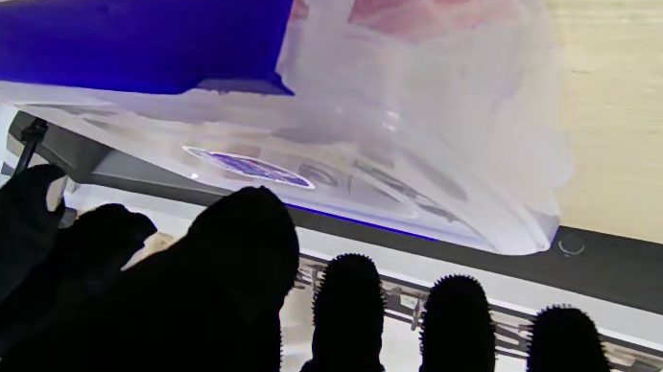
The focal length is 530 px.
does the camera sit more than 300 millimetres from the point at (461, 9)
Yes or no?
No
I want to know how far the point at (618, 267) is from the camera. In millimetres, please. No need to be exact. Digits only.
476
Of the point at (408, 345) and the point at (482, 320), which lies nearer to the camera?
point at (482, 320)
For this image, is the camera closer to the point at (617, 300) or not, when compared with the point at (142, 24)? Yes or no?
No
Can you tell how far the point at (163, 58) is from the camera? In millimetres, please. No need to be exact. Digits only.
116
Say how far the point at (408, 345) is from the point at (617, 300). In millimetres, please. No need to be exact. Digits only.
186
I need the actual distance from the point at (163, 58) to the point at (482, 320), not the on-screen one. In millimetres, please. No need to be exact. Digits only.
104
